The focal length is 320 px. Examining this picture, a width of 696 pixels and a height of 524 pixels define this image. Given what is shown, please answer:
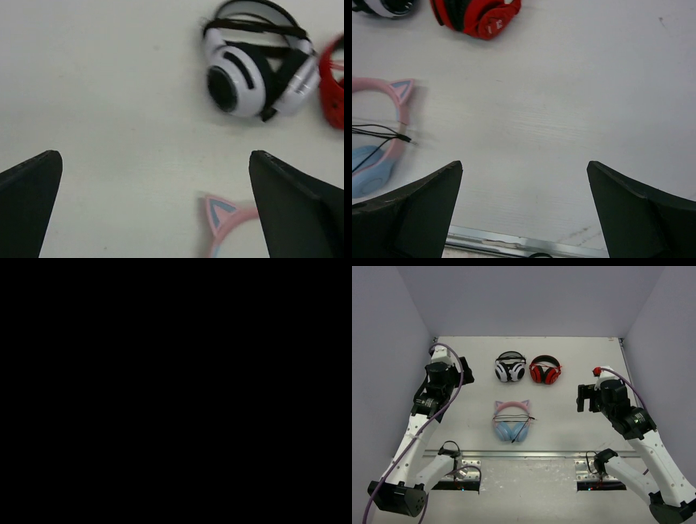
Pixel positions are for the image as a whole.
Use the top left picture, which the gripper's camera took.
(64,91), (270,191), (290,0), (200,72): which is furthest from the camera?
(290,0)

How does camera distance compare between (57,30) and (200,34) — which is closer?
(57,30)

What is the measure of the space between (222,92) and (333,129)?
202mm

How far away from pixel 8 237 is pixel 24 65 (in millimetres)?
374

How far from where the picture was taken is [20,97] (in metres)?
0.409

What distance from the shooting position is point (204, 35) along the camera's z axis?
1.453 feet

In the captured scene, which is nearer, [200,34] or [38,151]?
[38,151]

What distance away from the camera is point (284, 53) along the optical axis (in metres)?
0.439

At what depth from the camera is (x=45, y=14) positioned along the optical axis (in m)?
0.447

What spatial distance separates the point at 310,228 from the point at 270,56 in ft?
1.280

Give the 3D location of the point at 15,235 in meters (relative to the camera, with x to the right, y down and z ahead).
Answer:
(-0.053, 0.036, 0.105)

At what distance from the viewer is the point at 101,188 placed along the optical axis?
1.307 ft

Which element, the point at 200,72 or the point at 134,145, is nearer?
the point at 134,145

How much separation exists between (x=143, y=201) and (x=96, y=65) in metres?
0.199

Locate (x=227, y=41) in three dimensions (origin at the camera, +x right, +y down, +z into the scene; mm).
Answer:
(74, -118, 420)

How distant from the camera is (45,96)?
41.6 cm

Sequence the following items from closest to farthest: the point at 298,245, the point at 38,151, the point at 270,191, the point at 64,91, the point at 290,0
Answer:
the point at 298,245 → the point at 270,191 → the point at 38,151 → the point at 64,91 → the point at 290,0

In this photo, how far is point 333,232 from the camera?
7.6 centimetres

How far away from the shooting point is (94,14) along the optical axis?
0.461 m

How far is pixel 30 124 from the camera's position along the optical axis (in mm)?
403

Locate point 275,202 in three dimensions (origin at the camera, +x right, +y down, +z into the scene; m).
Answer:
(0.037, 0.027, 0.115)

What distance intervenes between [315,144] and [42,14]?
1.455 ft

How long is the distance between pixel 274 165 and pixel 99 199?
1.035ft
